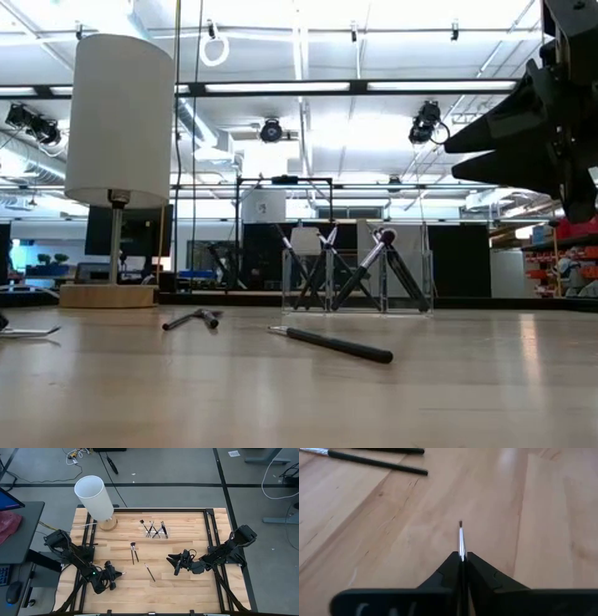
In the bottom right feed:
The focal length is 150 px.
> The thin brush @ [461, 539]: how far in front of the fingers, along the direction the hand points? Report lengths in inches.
Along the tool axis, the thin brush @ [461, 539] sits beyond the tool tip by 0.5 inches.
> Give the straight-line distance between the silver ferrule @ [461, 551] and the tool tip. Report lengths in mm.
From the end effector fingertips to the silver ferrule @ [461, 551] it is 6 millimetres.
